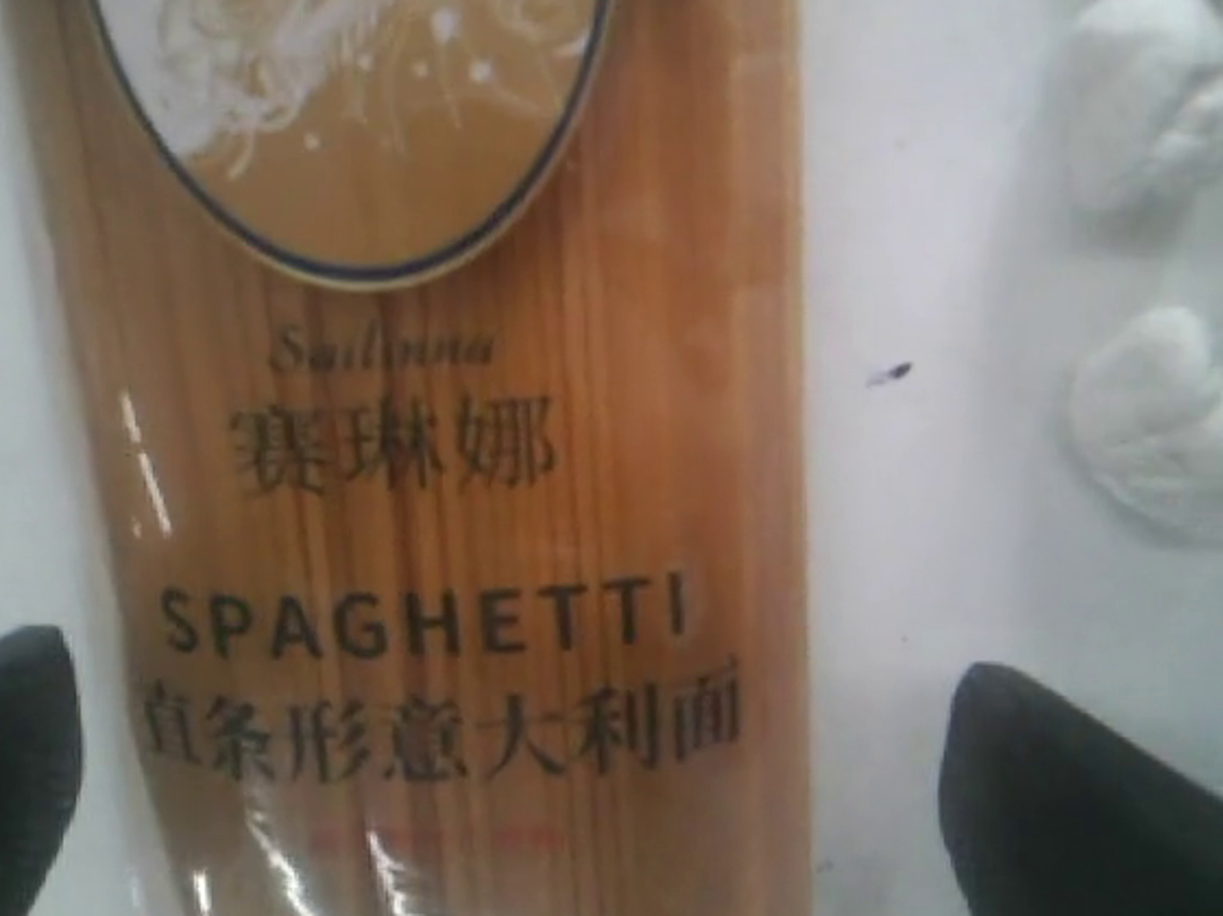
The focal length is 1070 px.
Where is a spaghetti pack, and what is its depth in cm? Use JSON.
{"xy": [463, 507], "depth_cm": 11.2}
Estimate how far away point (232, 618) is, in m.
0.119
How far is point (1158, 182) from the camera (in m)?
0.119
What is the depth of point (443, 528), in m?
0.113
